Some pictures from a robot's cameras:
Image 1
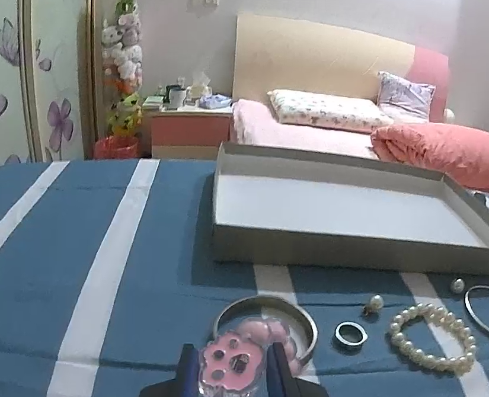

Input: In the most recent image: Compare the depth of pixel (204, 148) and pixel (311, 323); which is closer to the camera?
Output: pixel (311, 323)
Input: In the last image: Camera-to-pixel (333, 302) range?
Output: 25.6 cm
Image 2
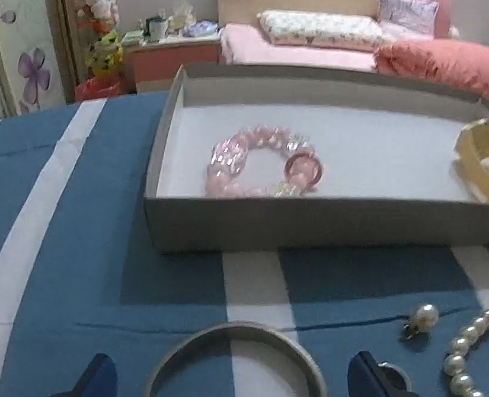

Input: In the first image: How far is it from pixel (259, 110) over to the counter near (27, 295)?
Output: 190.9 cm
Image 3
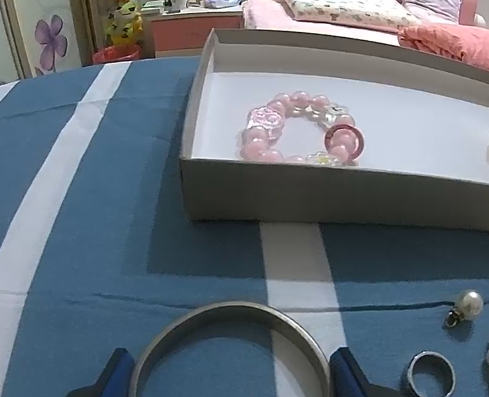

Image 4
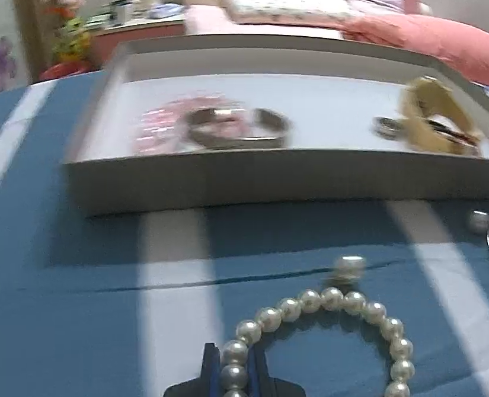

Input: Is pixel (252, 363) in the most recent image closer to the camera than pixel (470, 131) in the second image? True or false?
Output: true
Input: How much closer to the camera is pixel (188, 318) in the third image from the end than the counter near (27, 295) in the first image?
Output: 8.4 cm
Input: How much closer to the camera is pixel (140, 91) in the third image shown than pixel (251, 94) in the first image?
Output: 191.5 cm
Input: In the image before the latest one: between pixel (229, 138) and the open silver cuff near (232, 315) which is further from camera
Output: pixel (229, 138)
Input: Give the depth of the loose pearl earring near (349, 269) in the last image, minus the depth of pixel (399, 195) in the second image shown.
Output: -7.7 cm
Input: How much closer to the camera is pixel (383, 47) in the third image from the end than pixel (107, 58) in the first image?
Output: 52.3 cm
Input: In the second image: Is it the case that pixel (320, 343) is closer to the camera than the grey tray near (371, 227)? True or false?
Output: true
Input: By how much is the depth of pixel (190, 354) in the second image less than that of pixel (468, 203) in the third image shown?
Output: 2.1 cm
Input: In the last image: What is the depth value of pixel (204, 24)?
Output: 155.6 cm
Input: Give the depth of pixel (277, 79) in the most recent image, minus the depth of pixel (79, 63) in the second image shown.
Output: -158.2 cm
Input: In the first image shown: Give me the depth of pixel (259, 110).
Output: 203.7 cm
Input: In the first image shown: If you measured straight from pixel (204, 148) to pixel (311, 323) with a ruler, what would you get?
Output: 186.6 cm
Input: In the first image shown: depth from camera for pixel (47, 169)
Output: 44.9 cm
